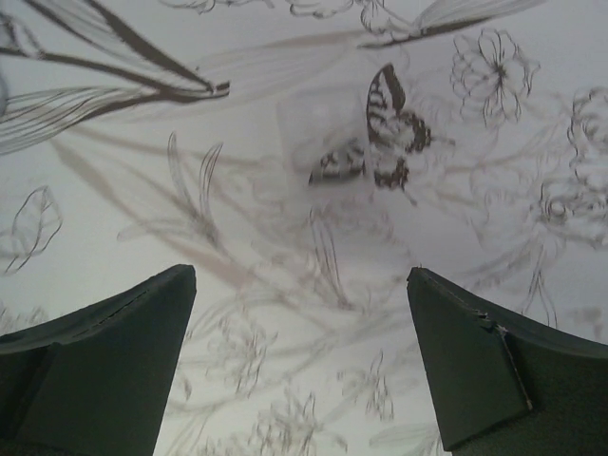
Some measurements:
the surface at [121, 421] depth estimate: 8.8 centimetres
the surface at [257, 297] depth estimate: 22.4 centimetres
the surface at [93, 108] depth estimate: 23.4 centimetres
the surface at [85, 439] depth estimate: 7.5 centimetres
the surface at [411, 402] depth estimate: 21.8 centimetres
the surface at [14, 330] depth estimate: 22.4 centimetres
